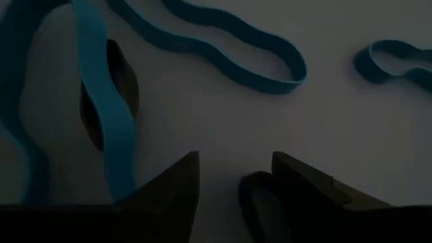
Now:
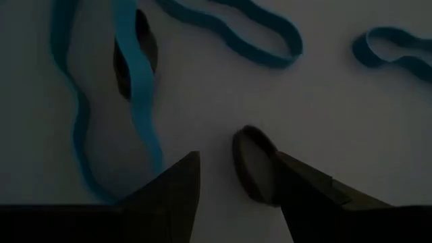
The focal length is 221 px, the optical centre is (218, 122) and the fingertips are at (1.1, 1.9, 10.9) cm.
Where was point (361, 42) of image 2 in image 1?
[364, 58]
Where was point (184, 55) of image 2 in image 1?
[171, 88]
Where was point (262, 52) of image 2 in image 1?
[264, 79]
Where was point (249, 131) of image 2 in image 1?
[262, 180]
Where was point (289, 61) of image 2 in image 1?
[294, 85]
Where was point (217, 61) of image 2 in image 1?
[211, 93]
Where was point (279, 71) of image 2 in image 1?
[284, 98]
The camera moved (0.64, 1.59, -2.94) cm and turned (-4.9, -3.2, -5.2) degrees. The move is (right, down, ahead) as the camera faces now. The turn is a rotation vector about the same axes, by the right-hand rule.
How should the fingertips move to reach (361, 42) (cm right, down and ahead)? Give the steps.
Same point in image 1: (364, 58)
Lens distortion: small
Corrected for the turn = (364, 58) rotated by (4.9, 3.2, 5.2) degrees = (393, 49)
Shift in x = 393 - 361 = 32 px
Pixels from centre = 393 - 218 = 175 px
Depth = (focal length · move right - pixels from centre · move ahead) / shift = (221 · 0.64 - 175 · (-2.94)) / 32 = (141.44 - (-514.5)) / 32 = 655.94 / 32 = 20.5 cm
Right of the camera ≈ 13.5 cm
Down from the camera ≈ -7.5 cm
From the fingertips = (right, down, depth) - fingertips = (13.5, -7.5, 20.5) - (1.1, 1.9, 10.9) = (12.4, -9.4, 9.6) cm
Would the fingertips close on that exact spot? no
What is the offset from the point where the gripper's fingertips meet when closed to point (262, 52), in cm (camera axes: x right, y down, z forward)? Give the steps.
Same point in image 1: (264, 79)
Lens distortion: small
Corrected for the turn = (264, 79) rotated by (4.9, 3.2, 5.2) degrees = (283, 63)
Shift in x = 283 - 262 = 21 px
Pixels from centre = 283 - 218 = 65 px
Depth = (focal length · move right - pixels from centre · move ahead) / shift = (221 · 0.64 - 65 · (-2.94)) / 21 = (141.44 - (-191.1)) / 21 = 332.54 / 21 = 15.8 cm
Right of the camera = (x - centre x) · depth / focal length = (262 - 218) · 15.8 / 221 = 3.1 cm
Down from the camera = (y - centre y) · depth / focal length = (52 - 122) · 15.8 / 221 = -5.0 cm
From the fingertips = (right, down, depth) - fingertips = (3.1, -5.0, 15.8) - (1.1, 1.9, 10.9) = (2.0, -6.9, 4.9) cm
Would the fingertips close on that exact spot? no
